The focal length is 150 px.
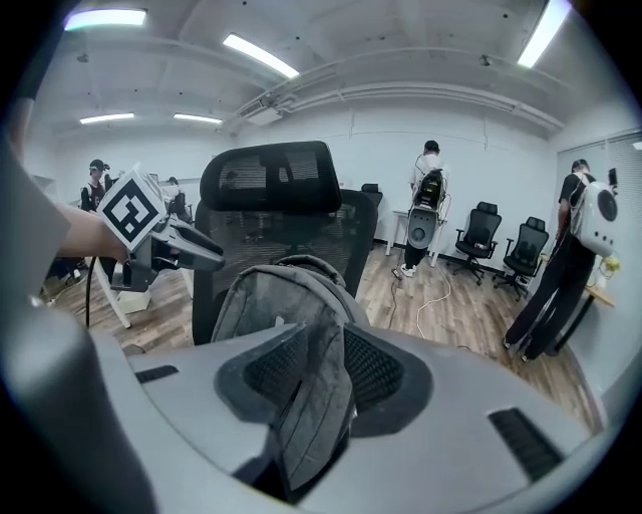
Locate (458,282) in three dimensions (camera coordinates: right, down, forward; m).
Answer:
(1.861, 0.427, 1.681)

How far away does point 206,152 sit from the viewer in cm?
371.5

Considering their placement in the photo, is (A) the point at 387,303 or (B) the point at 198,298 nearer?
(B) the point at 198,298

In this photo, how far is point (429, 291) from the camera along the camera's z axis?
4.948 ft

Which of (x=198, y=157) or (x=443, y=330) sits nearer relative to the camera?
(x=443, y=330)

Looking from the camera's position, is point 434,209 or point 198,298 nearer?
point 198,298

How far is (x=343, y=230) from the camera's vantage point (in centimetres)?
35.2

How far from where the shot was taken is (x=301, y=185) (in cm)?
31.8

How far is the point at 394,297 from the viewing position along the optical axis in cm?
142.3

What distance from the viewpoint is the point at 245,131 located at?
402.1 centimetres

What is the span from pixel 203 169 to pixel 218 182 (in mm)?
5772

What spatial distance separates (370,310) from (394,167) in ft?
8.274

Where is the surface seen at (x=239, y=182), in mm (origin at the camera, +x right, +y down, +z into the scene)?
(-211, -172, 326)

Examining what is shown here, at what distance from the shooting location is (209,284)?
1.192 ft

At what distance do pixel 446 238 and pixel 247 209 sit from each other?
3.066 metres

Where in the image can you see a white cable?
(439, 299)

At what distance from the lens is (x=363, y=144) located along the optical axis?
2555 millimetres

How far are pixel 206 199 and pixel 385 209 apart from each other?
2.886m
